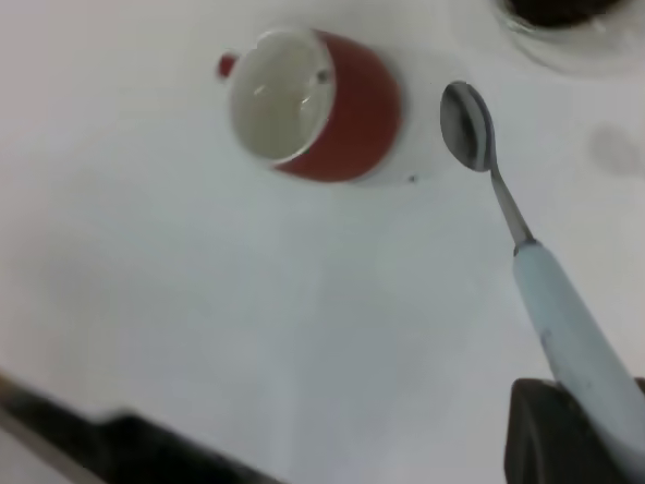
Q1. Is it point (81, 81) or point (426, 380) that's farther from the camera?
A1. point (81, 81)

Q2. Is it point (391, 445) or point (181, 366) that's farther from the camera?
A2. point (181, 366)

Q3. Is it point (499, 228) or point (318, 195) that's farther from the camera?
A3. point (318, 195)

